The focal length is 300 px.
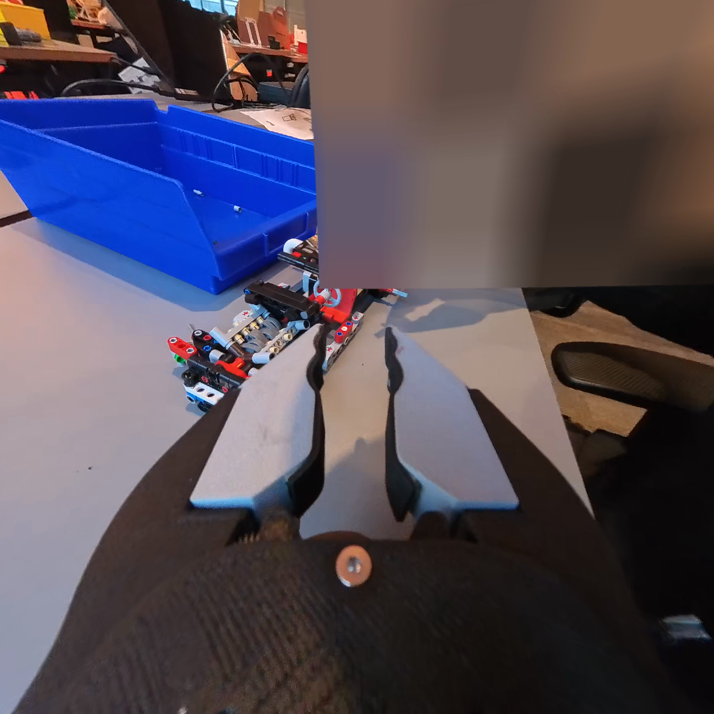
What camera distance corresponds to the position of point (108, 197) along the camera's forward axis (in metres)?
0.257

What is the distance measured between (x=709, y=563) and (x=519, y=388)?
140 mm

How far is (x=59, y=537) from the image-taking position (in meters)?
0.142

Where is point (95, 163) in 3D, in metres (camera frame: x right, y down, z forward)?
(-0.203, -0.150, 0.232)

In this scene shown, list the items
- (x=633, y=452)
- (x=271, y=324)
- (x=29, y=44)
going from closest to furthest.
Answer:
(x=271, y=324) → (x=633, y=452) → (x=29, y=44)

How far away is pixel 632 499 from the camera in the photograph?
239mm

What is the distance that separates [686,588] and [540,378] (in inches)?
5.96

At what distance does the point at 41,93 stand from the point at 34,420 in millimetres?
2054

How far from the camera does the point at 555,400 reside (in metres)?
0.252

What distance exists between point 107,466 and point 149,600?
0.164m

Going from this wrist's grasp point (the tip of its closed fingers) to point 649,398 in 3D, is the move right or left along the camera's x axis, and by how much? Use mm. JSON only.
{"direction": "right", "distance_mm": 305}

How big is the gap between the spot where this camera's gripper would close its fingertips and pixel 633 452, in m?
0.323

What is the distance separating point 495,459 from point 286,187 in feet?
1.385

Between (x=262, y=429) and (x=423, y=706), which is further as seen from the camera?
(x=262, y=429)

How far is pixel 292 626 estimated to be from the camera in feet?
0.142

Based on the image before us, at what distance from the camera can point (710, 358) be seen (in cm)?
153.8

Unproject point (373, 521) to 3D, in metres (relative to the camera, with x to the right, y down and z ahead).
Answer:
(0.009, 0.091, 0.166)

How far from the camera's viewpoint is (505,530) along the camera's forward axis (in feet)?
0.192

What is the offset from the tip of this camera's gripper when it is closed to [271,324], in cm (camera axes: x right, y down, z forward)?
(-6.2, -0.9, 6.8)

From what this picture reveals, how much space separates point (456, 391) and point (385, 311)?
0.225 metres

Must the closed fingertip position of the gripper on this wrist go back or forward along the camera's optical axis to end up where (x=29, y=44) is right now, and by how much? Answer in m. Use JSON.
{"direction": "forward", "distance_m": 1.098}

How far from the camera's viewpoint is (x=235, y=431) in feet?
0.260

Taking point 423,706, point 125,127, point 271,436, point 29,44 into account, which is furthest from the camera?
point 29,44

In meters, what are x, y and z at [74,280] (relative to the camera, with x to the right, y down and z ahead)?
(-0.261, -0.071, 0.277)

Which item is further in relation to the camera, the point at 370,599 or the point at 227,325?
the point at 227,325

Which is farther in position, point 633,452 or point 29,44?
point 29,44

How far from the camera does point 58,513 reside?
148 millimetres
